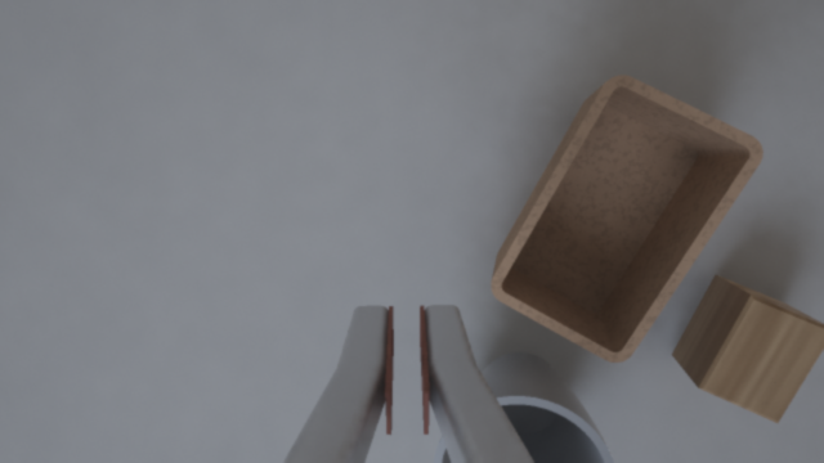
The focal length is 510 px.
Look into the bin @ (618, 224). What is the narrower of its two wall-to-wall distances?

0.04 metres

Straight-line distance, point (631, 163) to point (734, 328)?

0.07 metres

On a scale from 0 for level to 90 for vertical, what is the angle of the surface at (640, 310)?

89 deg

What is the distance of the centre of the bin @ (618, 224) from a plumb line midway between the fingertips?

0.06 metres

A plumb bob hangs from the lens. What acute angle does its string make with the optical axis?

14 deg

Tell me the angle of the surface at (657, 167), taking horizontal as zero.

0 deg

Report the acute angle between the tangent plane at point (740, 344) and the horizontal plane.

0 deg

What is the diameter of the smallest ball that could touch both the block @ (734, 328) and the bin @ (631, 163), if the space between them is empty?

0.03 metres

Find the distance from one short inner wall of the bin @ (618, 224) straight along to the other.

0.08 metres

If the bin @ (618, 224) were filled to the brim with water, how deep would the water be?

0.05 metres

